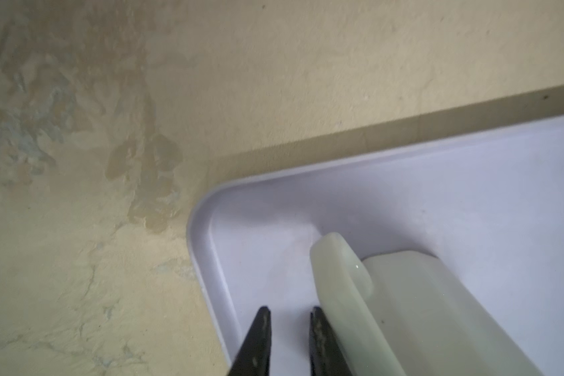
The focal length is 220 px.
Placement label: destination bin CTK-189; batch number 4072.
Prompt: From the tips of the fingers, how far forward along the approach axis is the lavender tray near x=470, y=190, in inches?
Response: 1.8 inches

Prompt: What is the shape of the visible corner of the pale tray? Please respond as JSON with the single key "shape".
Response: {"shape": "rounded"}

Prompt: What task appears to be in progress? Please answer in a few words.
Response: Handling a pale object in a tray

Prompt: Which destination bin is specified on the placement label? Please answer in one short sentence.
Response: The specified destination bin is CTK-189.

Prompt: Should the arm shift up or down, in the image from its camera, to be aimed at the lavender tray near x=470, y=190?
Response: up

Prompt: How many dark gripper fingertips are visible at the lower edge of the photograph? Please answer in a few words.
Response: Two fingertips

